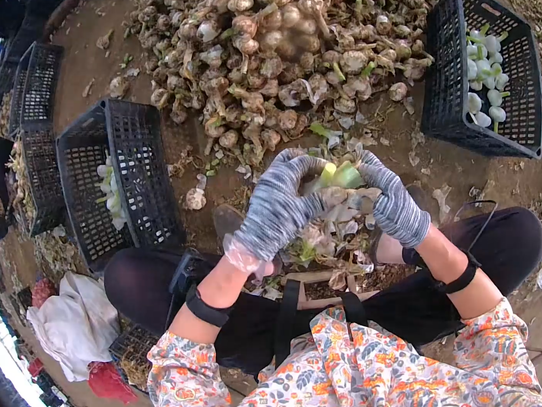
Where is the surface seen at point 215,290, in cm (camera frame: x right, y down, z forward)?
(-6.8, 10.1, 26.0)

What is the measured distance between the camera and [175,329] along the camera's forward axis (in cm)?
27.2

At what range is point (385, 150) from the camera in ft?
1.901

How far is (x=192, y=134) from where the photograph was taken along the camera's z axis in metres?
0.679

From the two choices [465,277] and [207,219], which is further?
[207,219]

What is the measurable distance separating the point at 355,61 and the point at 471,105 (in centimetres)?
35.8

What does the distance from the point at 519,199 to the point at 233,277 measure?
94.7cm

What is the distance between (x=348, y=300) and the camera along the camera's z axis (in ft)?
1.369

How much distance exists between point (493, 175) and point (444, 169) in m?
0.212

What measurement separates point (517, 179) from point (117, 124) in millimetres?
1254

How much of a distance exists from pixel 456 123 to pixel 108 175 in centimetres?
102.6

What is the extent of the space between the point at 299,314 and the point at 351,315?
0.180m

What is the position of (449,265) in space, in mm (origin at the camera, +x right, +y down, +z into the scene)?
(215, 79, 224)

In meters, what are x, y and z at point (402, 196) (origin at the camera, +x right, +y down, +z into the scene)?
(0.138, -0.007, 0.224)

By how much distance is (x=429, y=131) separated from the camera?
1.720ft

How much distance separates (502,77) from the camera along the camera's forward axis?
36.4 centimetres

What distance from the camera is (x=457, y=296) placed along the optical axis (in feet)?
0.779

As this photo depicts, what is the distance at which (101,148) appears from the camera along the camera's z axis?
720 millimetres

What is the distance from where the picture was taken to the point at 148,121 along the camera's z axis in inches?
25.09
